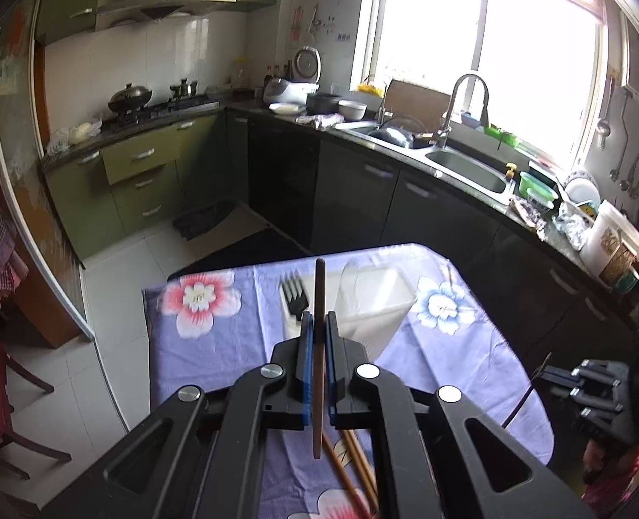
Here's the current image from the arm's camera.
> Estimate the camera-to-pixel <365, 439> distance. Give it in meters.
0.28 metres
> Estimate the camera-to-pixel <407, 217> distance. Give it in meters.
0.94 metres
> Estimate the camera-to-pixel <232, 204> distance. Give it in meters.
1.92 metres
